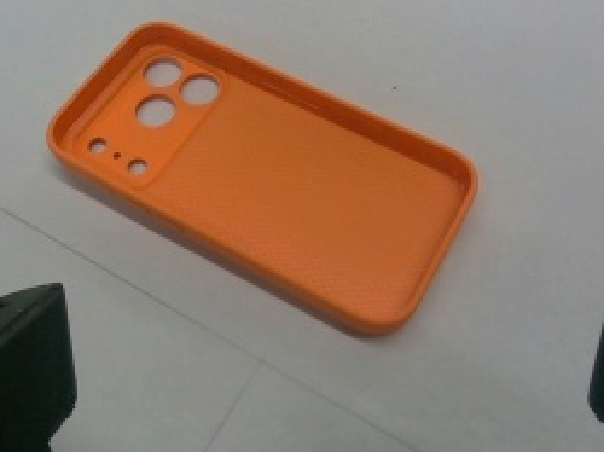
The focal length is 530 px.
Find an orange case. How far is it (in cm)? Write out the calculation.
Pixel: (320, 196)
Edge pixels: (88, 82), (440, 258)
Apparent span = √((440 - 88)² + (258 - 82)²) = 394 px
True span ≈ 15.6 cm
Depth = focal length × true span / apparent span = 530 × 15.6 / 394 = 21.0 cm
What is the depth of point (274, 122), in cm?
21.0
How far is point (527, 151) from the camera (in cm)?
19.9
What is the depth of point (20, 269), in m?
0.193
